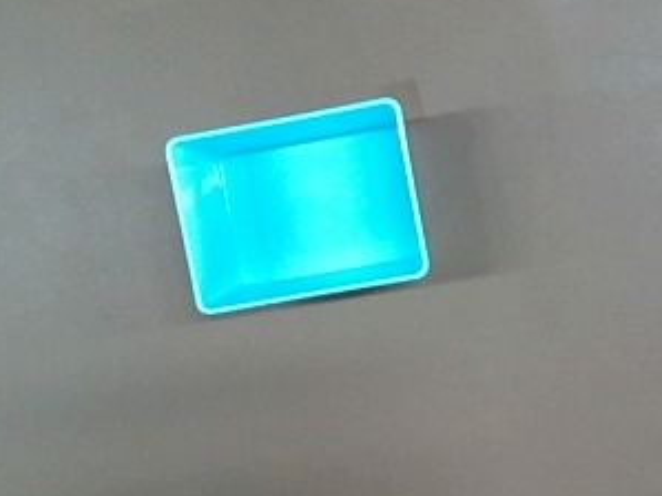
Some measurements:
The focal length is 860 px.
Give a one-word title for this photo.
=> Container
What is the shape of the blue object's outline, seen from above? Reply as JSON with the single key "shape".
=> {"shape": "rectangle with rounded corners"}
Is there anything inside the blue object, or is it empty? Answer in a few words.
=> It looks empty.
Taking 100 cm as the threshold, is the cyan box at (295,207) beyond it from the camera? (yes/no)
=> no
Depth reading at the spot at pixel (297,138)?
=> roughly 56.8 cm
